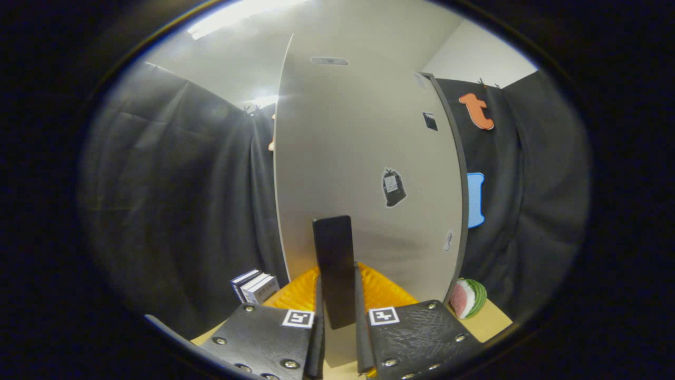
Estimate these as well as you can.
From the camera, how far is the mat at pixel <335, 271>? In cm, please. 12.4
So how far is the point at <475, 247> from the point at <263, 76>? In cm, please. 182.9
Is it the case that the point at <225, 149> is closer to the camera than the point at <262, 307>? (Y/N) N.
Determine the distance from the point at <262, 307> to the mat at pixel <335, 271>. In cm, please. 7.0
